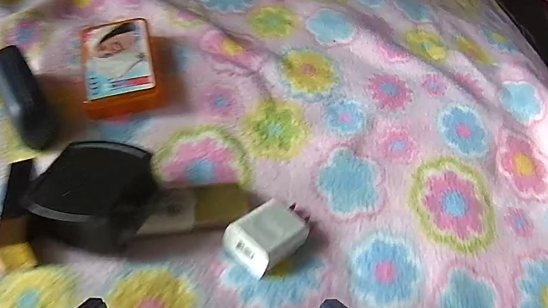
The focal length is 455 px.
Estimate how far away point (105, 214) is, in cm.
22.7
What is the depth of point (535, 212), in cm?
28.1
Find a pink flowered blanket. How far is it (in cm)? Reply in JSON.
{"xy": [387, 67], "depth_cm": 36.9}
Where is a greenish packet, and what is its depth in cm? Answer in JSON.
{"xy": [205, 211], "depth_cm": 27.1}
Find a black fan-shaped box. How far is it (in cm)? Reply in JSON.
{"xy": [90, 194], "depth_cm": 23.8}
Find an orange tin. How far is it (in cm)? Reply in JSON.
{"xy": [119, 67], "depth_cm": 32.4}
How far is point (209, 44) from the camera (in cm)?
36.8
